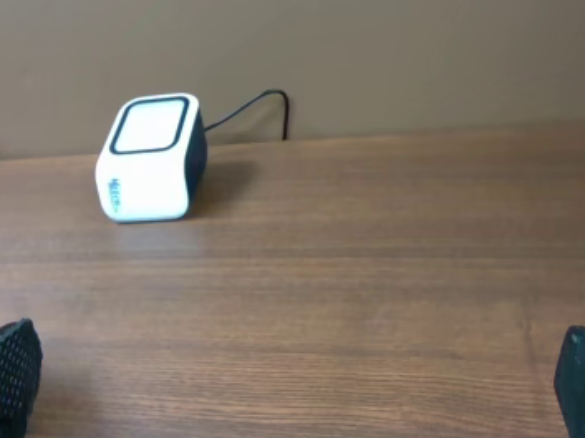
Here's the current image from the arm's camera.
Measured sideways from the fingers, the position of the white barcode scanner is 137 mm to the left.
Only counting the approach direction, the white barcode scanner is forward of the fingertip plane by 385 mm.
